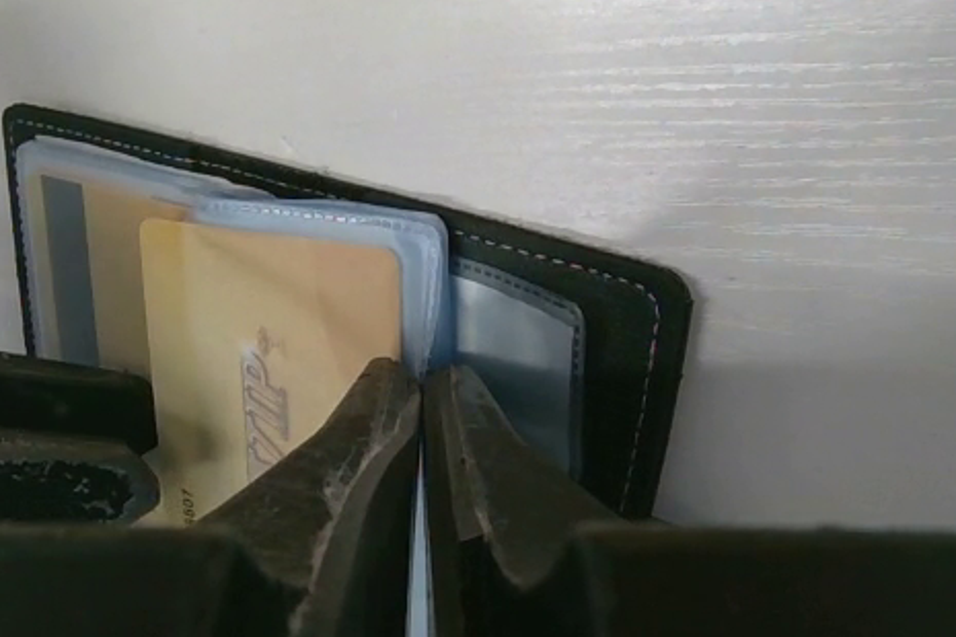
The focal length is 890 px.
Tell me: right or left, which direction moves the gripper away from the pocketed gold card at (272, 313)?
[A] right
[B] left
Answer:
A
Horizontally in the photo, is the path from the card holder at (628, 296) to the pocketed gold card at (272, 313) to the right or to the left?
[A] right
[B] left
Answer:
B
